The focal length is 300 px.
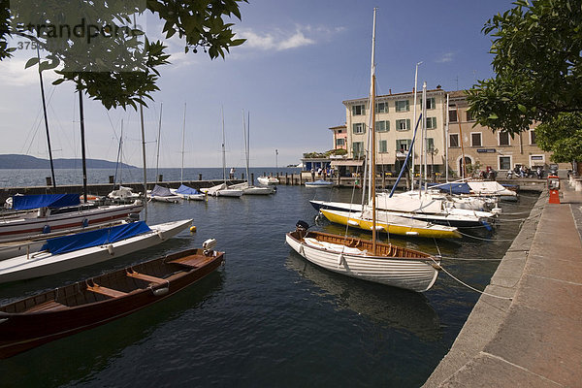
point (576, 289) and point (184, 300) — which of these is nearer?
point (576, 289)

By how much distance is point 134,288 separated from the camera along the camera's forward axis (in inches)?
431

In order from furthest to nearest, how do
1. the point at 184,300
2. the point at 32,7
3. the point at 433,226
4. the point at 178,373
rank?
1. the point at 433,226
2. the point at 184,300
3. the point at 178,373
4. the point at 32,7

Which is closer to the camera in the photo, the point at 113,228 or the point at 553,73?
the point at 553,73

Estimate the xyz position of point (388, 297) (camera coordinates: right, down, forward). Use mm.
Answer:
(3542, 3753, 10883)

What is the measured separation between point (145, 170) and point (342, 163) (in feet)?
125

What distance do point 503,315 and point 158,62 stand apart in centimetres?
756

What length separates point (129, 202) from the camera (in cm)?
3438

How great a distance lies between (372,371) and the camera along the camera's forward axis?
7.13 m

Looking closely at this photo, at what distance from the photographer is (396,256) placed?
11.9 meters

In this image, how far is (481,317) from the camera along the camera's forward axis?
6211mm

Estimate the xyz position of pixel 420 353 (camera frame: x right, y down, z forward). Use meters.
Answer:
(3.34, 4.12, 7.73)

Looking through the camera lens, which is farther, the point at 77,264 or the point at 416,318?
the point at 77,264

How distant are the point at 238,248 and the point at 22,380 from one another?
1145 centimetres

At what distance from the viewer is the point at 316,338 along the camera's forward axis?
8602 mm

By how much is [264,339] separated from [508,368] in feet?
19.9

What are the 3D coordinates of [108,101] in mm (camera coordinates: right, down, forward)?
(-2275, -1152, 3727)

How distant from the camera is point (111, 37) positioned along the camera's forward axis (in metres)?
3.27

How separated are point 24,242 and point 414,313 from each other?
18277mm

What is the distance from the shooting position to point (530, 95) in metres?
6.43

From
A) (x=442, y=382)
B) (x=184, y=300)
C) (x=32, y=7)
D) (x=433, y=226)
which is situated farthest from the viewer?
(x=433, y=226)

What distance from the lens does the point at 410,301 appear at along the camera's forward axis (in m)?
10.5

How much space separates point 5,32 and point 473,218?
22477mm
